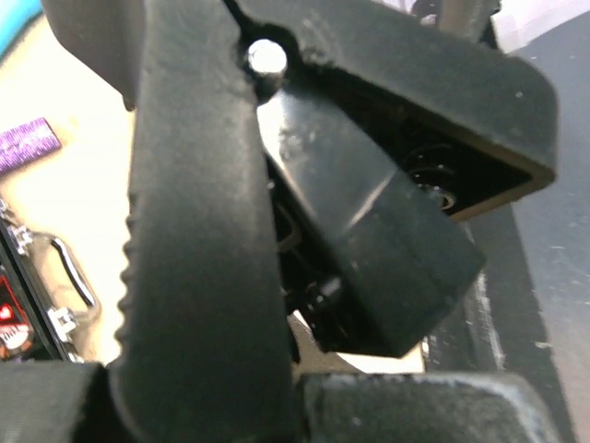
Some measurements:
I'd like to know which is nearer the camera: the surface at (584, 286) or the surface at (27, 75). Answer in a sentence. Looking at the surface at (584, 286) and the surface at (27, 75), the camera sits closer to the surface at (584, 286).
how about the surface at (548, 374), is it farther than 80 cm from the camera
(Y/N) N
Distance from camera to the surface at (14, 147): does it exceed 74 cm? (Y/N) N
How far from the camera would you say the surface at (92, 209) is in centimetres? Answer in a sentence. The camera is separated from the surface at (92, 209) by 40.0 cm.
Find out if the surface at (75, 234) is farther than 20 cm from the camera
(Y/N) Y
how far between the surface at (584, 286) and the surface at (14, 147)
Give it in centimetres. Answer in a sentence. The estimated distance from the surface at (14, 147) to the surface at (584, 286) is 58.2 cm.
